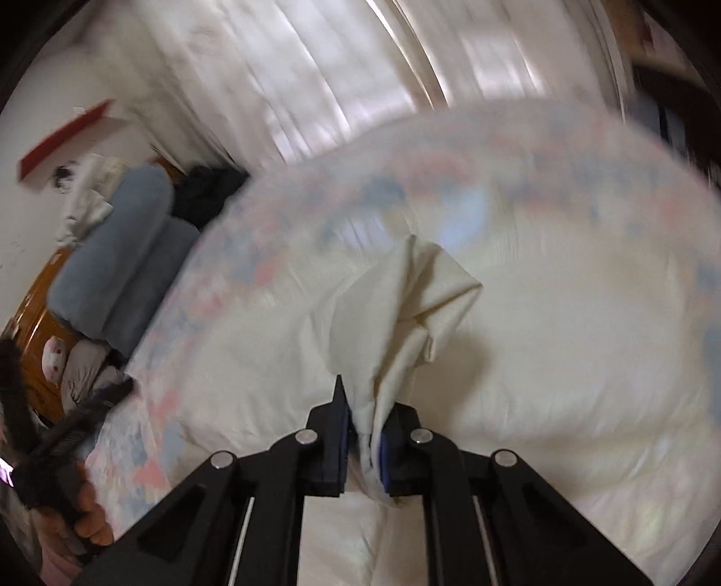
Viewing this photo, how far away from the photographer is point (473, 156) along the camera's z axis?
464mm

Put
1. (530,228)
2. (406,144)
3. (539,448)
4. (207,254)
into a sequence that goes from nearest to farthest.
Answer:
(539,448) < (530,228) < (406,144) < (207,254)

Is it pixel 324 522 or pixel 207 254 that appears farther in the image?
pixel 207 254

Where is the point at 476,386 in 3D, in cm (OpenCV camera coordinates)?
(7.8, 5.1, 17.2)

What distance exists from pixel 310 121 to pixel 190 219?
2.361ft

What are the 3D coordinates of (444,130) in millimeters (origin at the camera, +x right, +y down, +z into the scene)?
(221, -484, 606)

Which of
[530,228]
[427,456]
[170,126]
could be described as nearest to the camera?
[427,456]

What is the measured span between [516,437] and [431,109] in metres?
1.069

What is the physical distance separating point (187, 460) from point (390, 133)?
979 mm

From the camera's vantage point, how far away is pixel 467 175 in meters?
0.432

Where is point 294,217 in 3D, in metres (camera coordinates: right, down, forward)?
(-0.158, -0.221, 0.617)

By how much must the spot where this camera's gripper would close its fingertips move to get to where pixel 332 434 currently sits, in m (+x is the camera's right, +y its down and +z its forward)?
(-0.010, 0.003, -0.047)

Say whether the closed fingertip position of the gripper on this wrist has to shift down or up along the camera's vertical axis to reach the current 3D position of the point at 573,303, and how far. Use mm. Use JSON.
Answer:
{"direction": "up", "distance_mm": 43}

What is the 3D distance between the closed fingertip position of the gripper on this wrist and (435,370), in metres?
0.085

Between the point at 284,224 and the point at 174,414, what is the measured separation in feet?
1.565

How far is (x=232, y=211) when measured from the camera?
0.913 m

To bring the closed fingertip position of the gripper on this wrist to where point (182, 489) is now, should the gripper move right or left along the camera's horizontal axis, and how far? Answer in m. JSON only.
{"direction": "left", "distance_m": 0.049}

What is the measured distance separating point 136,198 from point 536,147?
1.091 m

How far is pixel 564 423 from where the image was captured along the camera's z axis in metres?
0.131

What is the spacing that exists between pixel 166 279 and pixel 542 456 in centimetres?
106.0

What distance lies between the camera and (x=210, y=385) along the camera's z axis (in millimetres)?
348

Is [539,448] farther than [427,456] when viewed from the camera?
Yes

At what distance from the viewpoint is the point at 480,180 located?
16.08 inches

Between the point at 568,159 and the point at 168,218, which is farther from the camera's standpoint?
the point at 168,218

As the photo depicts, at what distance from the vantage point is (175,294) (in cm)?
71.1

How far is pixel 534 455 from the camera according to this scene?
0.140m

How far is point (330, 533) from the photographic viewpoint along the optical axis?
158 mm
